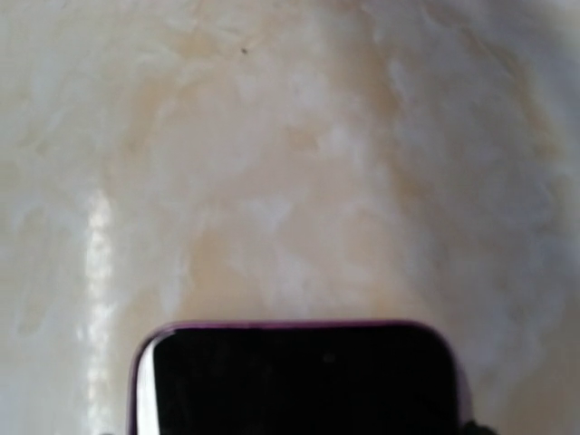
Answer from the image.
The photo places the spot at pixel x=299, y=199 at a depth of 12.5 cm.
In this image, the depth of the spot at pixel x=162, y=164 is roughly 12.9 cm.
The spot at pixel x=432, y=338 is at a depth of 9.5 cm.
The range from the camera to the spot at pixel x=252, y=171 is 12.8 cm.
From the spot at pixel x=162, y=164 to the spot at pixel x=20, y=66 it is 7.1 cm.
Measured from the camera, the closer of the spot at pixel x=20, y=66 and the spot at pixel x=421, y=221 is the spot at pixel x=421, y=221.
